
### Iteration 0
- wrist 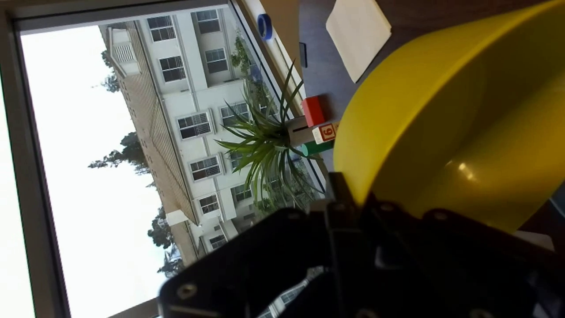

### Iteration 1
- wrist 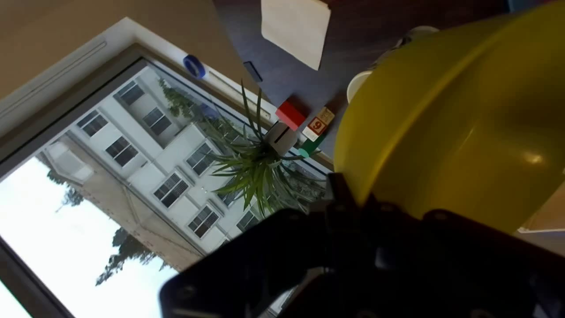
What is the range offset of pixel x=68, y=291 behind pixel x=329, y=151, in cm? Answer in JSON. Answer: {"value_cm": 60.0}
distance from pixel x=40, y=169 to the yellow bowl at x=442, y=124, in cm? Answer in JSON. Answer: {"value_cm": 167.7}
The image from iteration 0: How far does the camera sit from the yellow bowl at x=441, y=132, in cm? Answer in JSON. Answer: {"value_cm": 21.8}
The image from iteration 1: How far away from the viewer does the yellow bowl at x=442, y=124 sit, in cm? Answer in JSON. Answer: {"value_cm": 21.7}
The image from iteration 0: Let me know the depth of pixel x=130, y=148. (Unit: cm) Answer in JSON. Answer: {"value_cm": 142.6}
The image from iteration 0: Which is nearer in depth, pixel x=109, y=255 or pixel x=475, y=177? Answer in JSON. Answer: {"value": "pixel x=475, y=177"}
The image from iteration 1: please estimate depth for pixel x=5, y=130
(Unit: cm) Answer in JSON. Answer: {"value_cm": 120.3}
